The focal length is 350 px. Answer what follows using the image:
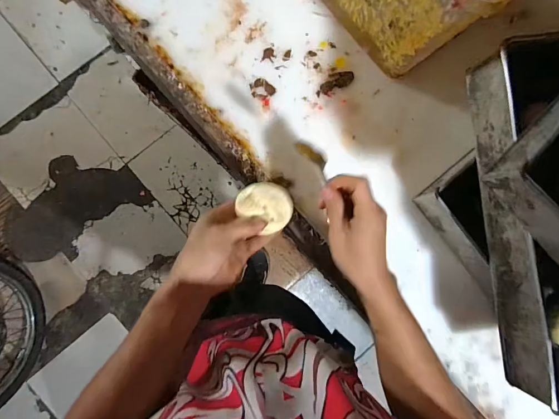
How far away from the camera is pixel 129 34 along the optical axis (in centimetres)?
48.0

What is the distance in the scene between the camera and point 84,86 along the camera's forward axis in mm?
1294

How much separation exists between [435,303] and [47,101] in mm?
1442

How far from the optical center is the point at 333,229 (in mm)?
380

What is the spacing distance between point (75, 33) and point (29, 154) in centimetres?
48.9

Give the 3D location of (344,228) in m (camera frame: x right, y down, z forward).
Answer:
(0.069, 0.020, 0.373)

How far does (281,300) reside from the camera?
1343 mm

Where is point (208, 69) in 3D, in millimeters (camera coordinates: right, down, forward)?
(-101, -196, 486)

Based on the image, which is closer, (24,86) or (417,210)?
(417,210)

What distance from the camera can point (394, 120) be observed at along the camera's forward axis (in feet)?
1.72

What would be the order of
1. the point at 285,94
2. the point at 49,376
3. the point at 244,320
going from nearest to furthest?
the point at 285,94, the point at 244,320, the point at 49,376

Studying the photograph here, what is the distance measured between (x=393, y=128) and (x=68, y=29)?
1.35 metres

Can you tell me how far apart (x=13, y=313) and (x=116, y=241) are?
43.7 cm

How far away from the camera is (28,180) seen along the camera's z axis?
1.26 meters

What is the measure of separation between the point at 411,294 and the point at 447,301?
0.172 feet

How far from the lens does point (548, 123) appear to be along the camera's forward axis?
369mm

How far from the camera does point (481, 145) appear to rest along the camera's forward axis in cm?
44.3

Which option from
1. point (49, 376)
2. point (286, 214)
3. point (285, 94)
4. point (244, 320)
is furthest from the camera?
point (49, 376)

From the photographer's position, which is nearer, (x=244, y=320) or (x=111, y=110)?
(x=244, y=320)

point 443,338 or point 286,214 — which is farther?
point 443,338

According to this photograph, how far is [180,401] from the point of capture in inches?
12.79

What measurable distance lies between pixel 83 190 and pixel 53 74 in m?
0.45

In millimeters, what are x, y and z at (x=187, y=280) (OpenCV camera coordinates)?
(-95, 74, 356)
